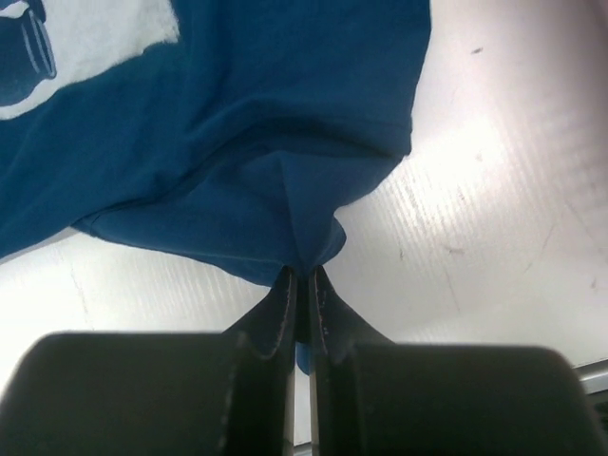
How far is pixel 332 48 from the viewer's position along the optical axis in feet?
0.701

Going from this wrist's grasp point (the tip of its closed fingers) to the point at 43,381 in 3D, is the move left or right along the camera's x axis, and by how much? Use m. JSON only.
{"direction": "left", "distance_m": 0.021}

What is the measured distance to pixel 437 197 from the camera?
0.693ft

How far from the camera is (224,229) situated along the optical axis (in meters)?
0.188

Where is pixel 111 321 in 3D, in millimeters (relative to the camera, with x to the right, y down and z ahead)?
(-128, 58, 243)

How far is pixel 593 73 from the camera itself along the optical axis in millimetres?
199

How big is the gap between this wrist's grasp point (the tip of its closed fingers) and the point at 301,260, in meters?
0.008

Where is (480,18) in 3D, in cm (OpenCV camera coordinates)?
(10.0, -12.2, 20.9)

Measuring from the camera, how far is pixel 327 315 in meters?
0.092

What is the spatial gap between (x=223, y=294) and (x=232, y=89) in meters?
0.125

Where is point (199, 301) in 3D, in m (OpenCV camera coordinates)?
(-0.067, 0.043, 0.233)

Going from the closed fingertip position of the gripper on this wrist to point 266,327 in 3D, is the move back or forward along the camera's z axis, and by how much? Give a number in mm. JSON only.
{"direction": "back", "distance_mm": 64}

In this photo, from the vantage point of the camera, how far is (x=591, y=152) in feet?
0.654

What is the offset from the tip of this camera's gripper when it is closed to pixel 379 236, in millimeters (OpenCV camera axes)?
(45, -16, 67)

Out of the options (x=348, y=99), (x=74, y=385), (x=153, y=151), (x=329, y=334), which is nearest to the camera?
(x=74, y=385)

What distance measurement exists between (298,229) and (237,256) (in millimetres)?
39

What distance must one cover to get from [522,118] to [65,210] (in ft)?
0.923

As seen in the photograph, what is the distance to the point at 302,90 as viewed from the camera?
0.689 feet

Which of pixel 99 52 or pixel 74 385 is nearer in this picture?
pixel 74 385

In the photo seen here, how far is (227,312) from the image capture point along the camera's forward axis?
23.1 cm

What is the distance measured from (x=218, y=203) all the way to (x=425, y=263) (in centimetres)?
12.0

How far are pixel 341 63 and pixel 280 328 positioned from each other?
0.577ft

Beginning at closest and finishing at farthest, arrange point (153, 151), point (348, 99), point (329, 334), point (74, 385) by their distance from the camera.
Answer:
point (74, 385)
point (329, 334)
point (348, 99)
point (153, 151)

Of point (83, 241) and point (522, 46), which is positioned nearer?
point (522, 46)

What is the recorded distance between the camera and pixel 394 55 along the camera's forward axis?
0.207 meters

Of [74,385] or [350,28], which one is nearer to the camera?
[74,385]
